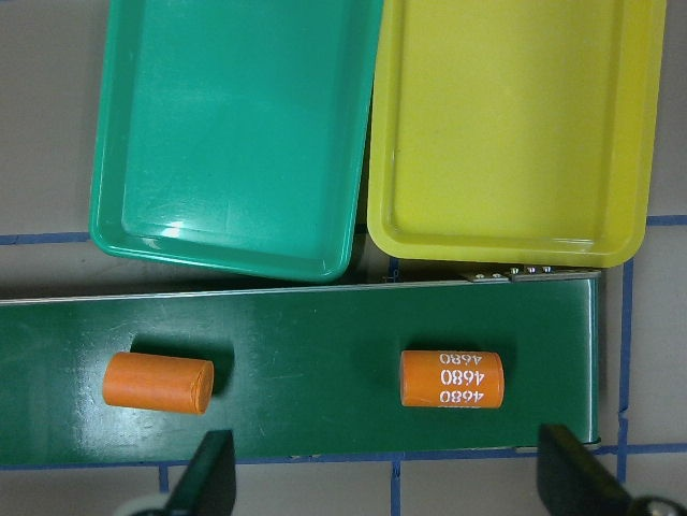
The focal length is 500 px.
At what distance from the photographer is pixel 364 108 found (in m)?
0.459

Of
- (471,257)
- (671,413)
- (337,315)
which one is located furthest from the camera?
(671,413)

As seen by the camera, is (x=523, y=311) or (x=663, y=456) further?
(x=663, y=456)

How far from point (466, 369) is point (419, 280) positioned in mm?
115

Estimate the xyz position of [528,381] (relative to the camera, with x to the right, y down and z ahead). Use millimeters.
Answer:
(162, 109, 441)

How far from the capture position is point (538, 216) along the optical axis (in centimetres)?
49.3

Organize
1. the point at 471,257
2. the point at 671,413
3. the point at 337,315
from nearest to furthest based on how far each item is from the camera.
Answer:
the point at 337,315 → the point at 471,257 → the point at 671,413

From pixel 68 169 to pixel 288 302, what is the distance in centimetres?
26.6

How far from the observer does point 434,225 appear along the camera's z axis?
19.47 inches

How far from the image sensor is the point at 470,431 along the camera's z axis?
44.4cm

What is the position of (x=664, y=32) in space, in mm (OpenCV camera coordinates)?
(309, -218, 480)

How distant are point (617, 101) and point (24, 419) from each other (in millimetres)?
623

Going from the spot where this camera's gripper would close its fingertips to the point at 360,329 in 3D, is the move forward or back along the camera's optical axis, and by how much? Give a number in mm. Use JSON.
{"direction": "forward", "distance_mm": 277}

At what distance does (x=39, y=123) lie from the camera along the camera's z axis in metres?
0.492

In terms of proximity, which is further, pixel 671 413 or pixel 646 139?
pixel 671 413

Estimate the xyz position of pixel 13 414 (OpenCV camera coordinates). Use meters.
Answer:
(-0.295, 0.138, 0.440)

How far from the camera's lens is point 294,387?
440 mm

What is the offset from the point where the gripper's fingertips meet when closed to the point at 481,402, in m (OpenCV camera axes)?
(0.101, 0.063, 0.257)

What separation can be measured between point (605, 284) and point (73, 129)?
0.552m

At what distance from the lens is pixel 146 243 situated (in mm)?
488

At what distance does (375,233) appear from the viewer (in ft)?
1.542

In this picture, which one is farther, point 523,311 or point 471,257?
point 471,257

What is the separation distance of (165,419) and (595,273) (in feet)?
1.305

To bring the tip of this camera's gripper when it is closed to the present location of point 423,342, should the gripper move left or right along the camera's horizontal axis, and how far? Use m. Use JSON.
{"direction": "right", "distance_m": 0.057}

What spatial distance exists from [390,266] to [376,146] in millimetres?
119

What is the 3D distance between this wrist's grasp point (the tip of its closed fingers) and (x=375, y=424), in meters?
0.297

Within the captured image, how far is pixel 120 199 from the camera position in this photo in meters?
0.490
